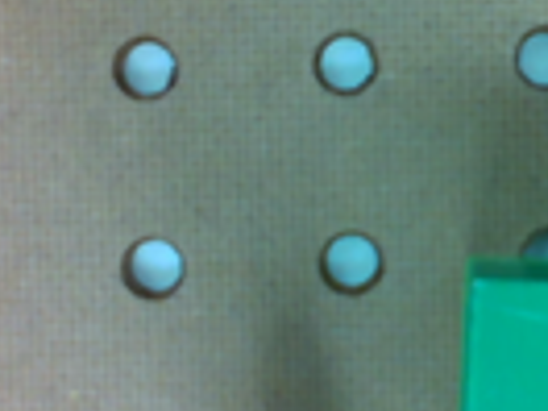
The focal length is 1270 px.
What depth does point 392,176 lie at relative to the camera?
159 millimetres

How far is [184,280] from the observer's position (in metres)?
0.16

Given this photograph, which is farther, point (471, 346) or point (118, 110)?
point (118, 110)

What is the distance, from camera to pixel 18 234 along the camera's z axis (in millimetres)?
166

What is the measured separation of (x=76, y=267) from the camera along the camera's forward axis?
0.543ft

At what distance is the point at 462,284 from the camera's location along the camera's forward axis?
0.16 meters

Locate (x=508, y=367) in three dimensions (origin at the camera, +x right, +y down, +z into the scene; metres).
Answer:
(0.024, 0.017, 0.129)

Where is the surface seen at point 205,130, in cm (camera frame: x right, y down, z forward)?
(-0.9, -0.9, 16.2)

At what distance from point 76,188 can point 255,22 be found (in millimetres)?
31

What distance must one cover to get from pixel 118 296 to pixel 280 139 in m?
0.03

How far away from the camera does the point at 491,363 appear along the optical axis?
129mm

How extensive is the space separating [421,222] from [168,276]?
33 millimetres

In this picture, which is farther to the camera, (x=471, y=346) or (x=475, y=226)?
(x=475, y=226)

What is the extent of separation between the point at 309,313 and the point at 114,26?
44mm

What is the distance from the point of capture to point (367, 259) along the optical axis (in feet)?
0.53

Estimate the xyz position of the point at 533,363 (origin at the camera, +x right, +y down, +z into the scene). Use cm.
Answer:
(2.6, 1.6, 12.8)

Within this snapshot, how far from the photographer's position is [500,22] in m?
0.16

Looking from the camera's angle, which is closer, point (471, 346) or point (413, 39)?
point (471, 346)

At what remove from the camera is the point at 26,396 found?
16.8 cm
